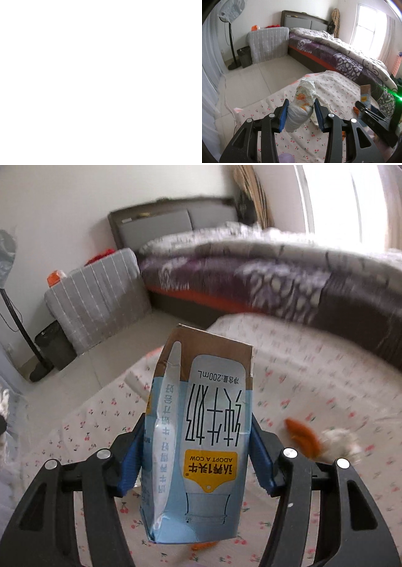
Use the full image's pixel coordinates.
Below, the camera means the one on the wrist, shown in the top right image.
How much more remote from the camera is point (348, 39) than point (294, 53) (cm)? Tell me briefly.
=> 80.1 cm.
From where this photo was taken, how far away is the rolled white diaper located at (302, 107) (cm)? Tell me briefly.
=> Depth: 10.2 cm.
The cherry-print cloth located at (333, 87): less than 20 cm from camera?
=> No.
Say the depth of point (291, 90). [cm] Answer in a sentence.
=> It's 37.4 cm away.
